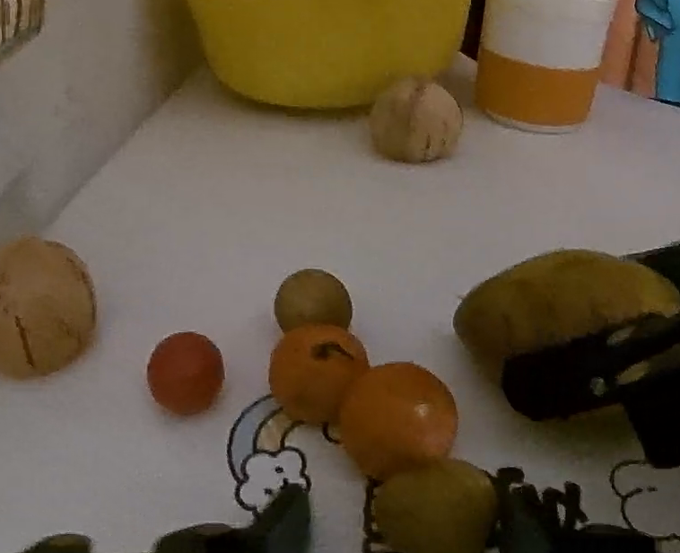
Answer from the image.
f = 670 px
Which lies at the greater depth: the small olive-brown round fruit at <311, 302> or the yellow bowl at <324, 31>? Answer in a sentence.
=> The yellow bowl is further away.
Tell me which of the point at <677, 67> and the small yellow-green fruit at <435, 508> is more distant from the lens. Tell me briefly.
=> The point at <677, 67>.
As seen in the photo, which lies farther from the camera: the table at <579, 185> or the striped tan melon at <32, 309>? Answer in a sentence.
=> The table is deeper.
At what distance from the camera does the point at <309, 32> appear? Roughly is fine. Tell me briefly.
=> Close to 34 centimetres.
